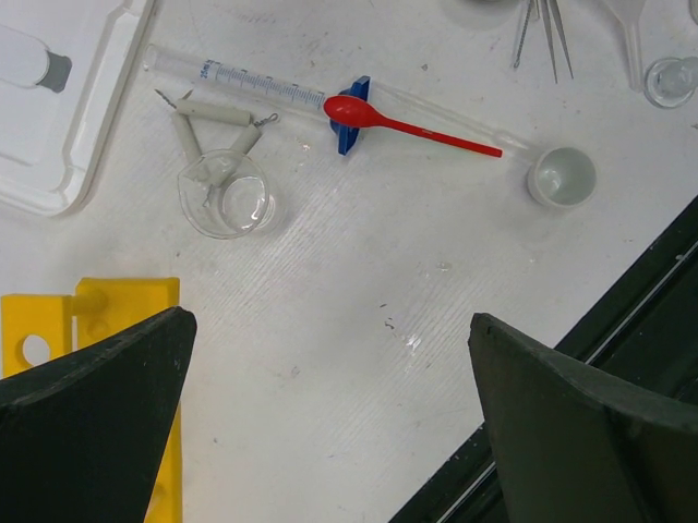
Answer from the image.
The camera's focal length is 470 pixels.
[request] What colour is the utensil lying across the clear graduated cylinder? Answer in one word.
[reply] Red
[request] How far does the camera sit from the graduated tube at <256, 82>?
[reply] approx. 0.354m
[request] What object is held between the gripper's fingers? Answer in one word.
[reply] Nothing
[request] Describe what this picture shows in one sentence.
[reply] Two dark gripper fingers are open above a scuffed white work surface with laboratory items on it, including a glass beaker, a graduated cylinder, a red spoon, a small white cup and a yellow plastic rack.
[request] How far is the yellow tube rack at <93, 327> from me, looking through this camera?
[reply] approx. 0.361m
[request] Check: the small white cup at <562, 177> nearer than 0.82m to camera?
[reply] yes
